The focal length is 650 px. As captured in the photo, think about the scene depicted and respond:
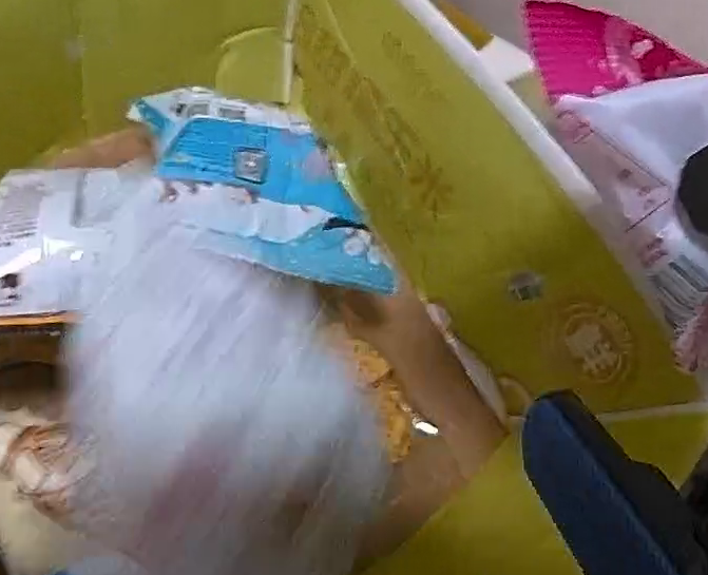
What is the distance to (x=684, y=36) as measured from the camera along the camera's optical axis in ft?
2.113

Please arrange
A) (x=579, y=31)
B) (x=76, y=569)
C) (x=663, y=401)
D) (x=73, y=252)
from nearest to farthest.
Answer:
(x=579, y=31), (x=76, y=569), (x=73, y=252), (x=663, y=401)

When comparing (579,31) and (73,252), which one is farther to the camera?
(73,252)

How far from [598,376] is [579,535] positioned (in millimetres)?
170

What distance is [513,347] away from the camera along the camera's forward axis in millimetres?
288

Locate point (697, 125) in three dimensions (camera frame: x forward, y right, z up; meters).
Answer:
(0.110, 0.068, 0.029)

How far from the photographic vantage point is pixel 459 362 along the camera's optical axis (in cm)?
32.0

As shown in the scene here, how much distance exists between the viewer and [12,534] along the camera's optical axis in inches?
6.76

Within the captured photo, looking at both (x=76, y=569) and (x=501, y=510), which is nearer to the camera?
(x=76, y=569)

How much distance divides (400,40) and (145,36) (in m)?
0.127

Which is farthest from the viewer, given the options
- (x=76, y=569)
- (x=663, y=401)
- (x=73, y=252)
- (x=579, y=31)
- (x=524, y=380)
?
(x=524, y=380)

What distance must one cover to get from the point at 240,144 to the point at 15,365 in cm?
11.8

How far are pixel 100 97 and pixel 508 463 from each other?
10.54 inches

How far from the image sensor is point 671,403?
0.224m

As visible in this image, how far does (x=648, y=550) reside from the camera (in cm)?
7.5

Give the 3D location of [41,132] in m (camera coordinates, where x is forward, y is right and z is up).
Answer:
(0.287, -0.153, 0.075)

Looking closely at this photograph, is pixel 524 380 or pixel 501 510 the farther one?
pixel 524 380

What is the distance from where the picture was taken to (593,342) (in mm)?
247

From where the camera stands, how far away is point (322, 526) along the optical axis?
0.627 feet

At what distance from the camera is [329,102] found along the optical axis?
0.328 metres

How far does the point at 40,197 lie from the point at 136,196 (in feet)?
0.116

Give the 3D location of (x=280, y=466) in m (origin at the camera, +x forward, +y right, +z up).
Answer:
(0.186, -0.020, -0.053)

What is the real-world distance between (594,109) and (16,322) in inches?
6.90
